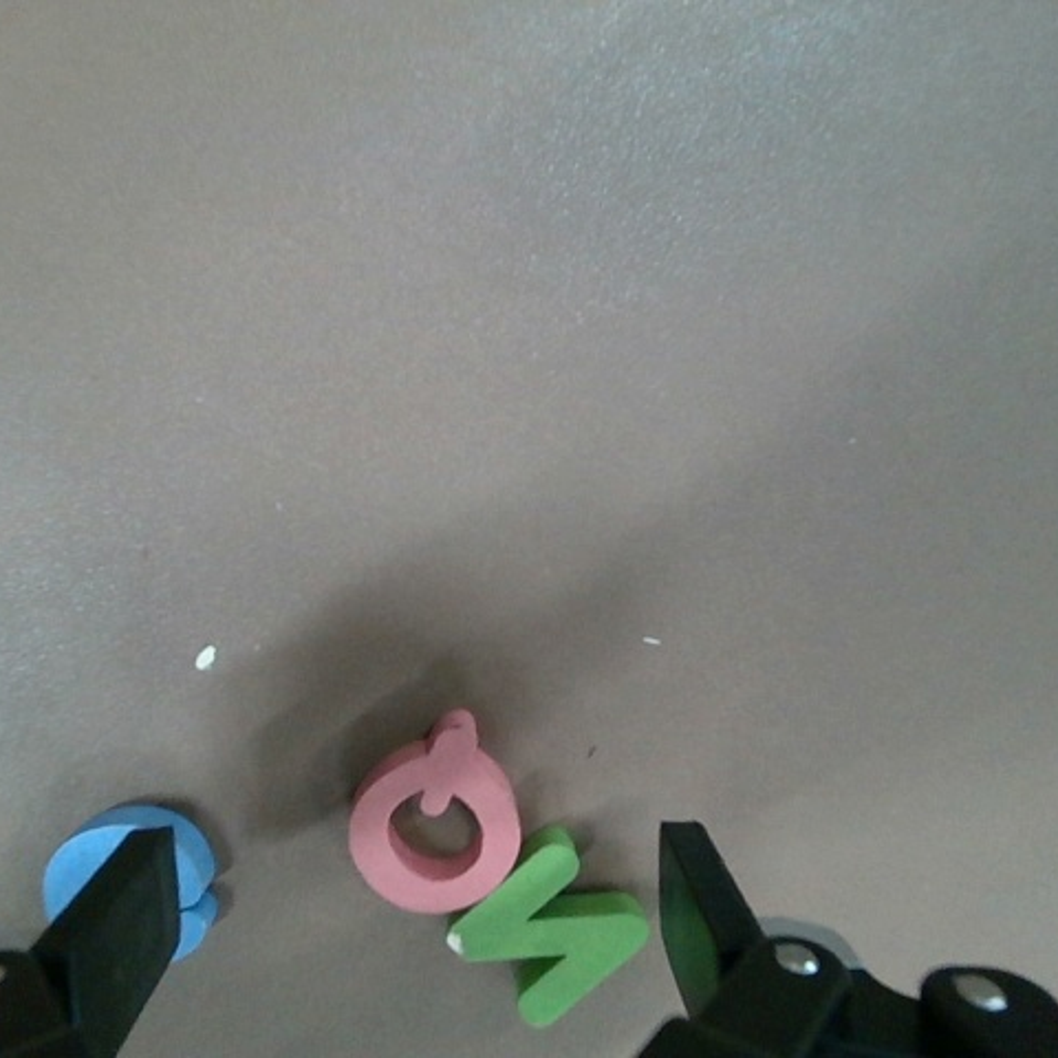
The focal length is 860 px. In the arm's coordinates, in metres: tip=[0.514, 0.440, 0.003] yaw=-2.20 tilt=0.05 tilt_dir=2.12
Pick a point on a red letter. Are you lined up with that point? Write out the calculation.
Red letter: at (430, 823)
Going straight down, the gripper lands at: (421, 823)
Error right in the picture: about 0.002 m
Error up in the picture: about 0.000 m
Picture right, in the arm's axes = (cos(yaw), sin(yaw)) = (cos(-2.20), sin(-2.20)) = (-0.589, -0.808)
Picture up, in the arm's axes = (-sin(yaw), cos(yaw)) = (0.808, -0.589)
Move = error right * picture right + error up * picture up = 0.002 * (-0.589, -0.808) + 0.000 * (0.808, -0.589) = (-0.001, -0.002) m
New position = tip + move = (0.514, 0.440) + (-0.001, -0.002) = (0.513, 0.438) m
Distance to move = sqrt((-0.001)^2 + (-0.002)^2) = 0.002 m
Lined up (within 0.02 m)? 0.002 < 0.02, so yes
